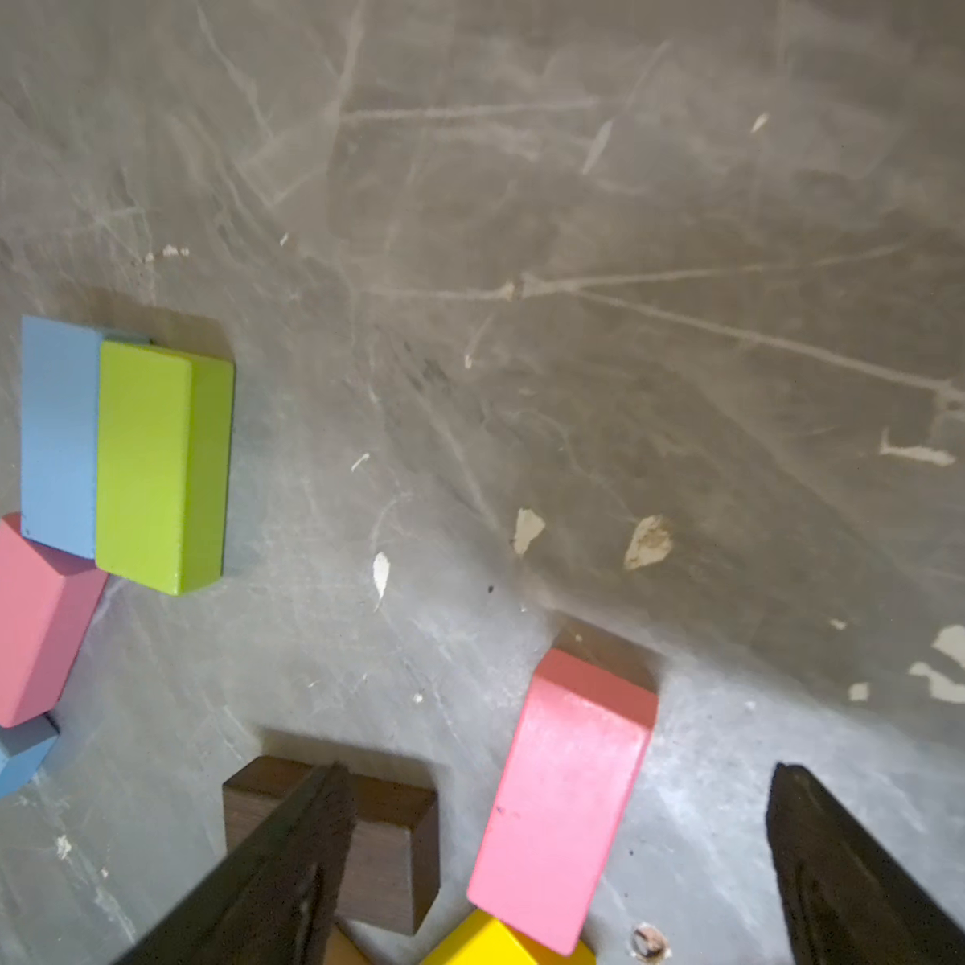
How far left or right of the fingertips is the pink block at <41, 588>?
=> left by 15.1 cm
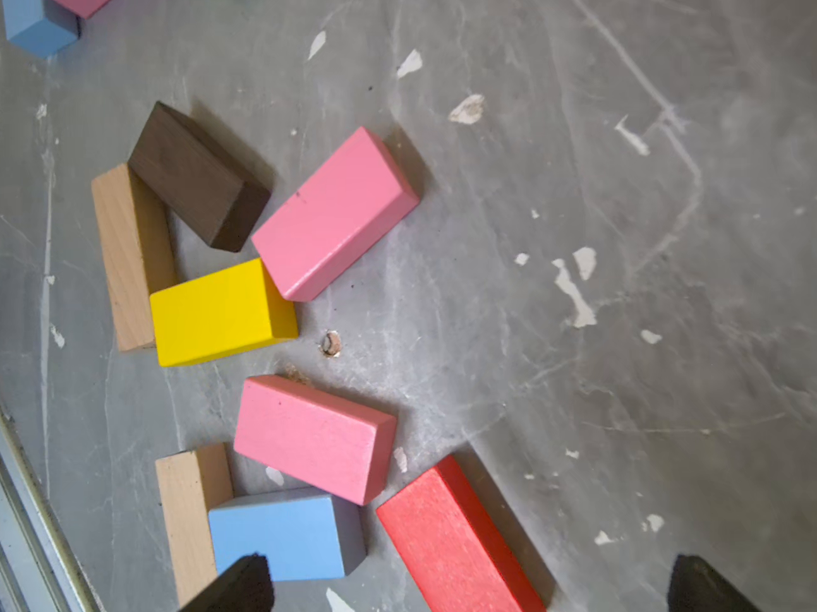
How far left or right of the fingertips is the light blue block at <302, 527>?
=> left by 6.2 cm
